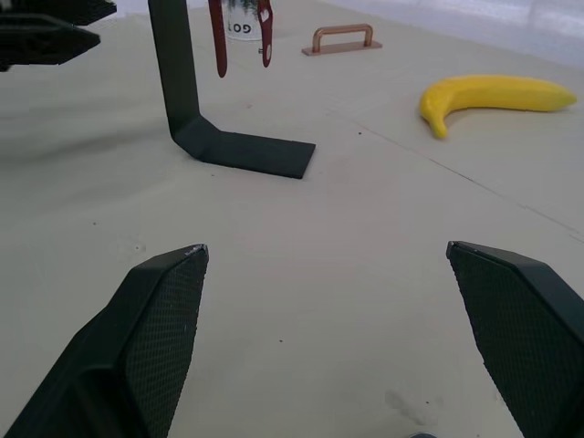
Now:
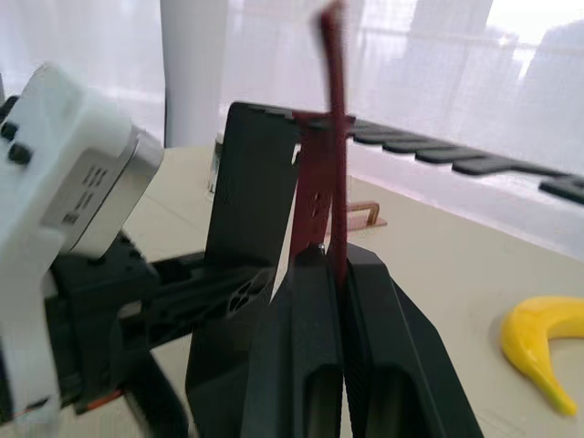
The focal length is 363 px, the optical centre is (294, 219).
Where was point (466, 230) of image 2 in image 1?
[464, 49]
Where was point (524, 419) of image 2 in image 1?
[406, 139]
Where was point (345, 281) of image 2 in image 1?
on the gripper
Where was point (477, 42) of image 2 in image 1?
out of view
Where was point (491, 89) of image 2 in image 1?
out of view
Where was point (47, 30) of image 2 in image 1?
out of view
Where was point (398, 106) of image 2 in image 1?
out of view
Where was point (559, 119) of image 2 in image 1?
out of view
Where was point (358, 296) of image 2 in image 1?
on the gripper
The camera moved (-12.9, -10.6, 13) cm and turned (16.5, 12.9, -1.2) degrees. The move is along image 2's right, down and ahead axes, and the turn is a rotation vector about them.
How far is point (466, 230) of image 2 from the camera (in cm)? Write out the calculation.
In image 1: (464, 49)
Lens distortion: small
Without the rotation = (464, 49) rotated by (-16.5, -12.9, 1.2) degrees = (365, 174)
Disparity in x = 365 - 466 = -101 px
Pixels from centre = 365 - 294 = 71 px
Depth = (focal length * move right - pixels from centre * move ahead) / disparity = (363 * (-12.9) - 71 * 13) / (-101) = (-4682.7 - 923) / (-101) = -5605.7 / (-101) = 55.5 cm
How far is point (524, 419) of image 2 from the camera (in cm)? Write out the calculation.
In image 1: (406, 139)
Lens distortion: small
Without the rotation = (406, 139) rotated by (-16.5, -12.9, 1.2) degrees = (320, 248)
Disparity in x = 320 - 524 = -204 px
Pixels from centre = 320 - 294 = 26 px
Depth = (focal length * move right - pixels from centre * move ahead) / disparity = (363 * (-12.9) - 26 * 13) / (-204) = (-4682.7 - 338) / (-204) = -5020.7 / (-204) = 24.6 cm
